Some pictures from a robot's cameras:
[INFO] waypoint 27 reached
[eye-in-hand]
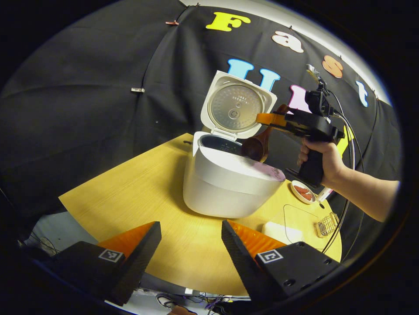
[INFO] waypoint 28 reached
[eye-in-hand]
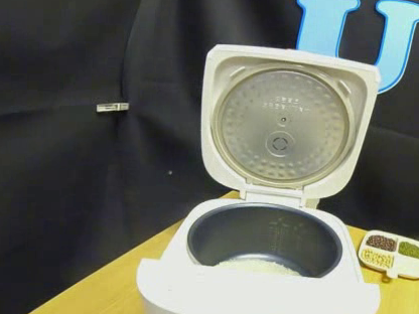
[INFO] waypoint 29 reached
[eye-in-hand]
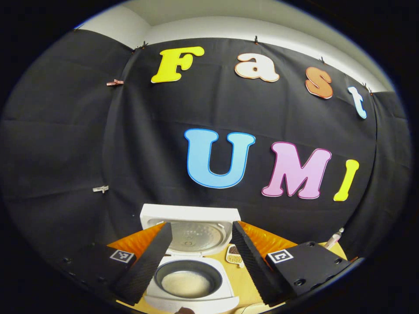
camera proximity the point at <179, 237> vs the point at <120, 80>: the point at <179, 237>
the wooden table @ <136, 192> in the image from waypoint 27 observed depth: 312 millimeters
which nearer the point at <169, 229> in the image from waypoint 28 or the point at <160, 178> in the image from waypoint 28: the point at <169, 229> in the image from waypoint 28
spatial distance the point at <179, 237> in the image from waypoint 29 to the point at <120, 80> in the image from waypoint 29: 1020 millimeters
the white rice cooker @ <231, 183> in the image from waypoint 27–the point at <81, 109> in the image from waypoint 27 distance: 755 millimeters
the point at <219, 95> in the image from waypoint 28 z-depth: 442 millimeters
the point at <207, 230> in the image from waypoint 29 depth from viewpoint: 279 millimeters
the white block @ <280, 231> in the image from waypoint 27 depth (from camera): 345 millimeters
